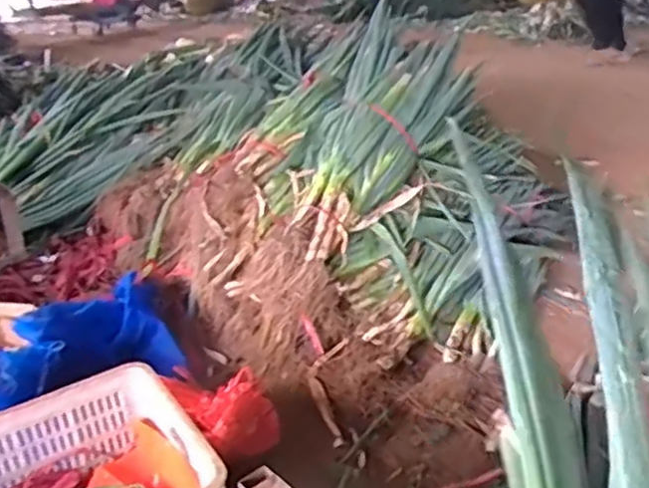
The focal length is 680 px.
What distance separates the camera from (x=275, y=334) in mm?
1591

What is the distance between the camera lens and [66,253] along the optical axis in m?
1.988

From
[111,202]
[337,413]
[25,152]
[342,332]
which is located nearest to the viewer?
[337,413]

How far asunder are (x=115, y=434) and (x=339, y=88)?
1123 millimetres

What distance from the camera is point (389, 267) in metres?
1.694

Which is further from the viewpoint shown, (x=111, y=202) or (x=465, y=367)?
(x=111, y=202)

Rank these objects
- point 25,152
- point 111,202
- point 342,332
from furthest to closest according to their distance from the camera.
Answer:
point 25,152
point 111,202
point 342,332

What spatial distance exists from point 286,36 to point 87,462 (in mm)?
1479

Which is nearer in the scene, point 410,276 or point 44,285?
point 410,276

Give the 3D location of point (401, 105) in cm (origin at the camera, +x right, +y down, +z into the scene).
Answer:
(19.8, -35.6, 172.2)

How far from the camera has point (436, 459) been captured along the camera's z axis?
1274 mm

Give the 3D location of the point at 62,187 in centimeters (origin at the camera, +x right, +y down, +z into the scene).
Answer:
(-80.4, -17.3, 209.0)

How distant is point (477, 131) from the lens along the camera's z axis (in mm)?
1856

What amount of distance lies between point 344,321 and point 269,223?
1.014 ft

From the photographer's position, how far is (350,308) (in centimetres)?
164.8

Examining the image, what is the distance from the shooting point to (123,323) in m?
1.544

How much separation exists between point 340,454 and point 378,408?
14.0 cm

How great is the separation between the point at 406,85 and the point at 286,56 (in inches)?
22.18

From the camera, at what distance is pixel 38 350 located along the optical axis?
4.579ft

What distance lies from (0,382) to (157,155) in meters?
0.883

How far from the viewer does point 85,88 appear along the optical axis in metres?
2.100

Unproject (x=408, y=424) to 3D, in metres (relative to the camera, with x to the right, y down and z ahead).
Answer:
(0.169, 0.363, 1.360)

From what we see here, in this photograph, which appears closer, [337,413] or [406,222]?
[337,413]
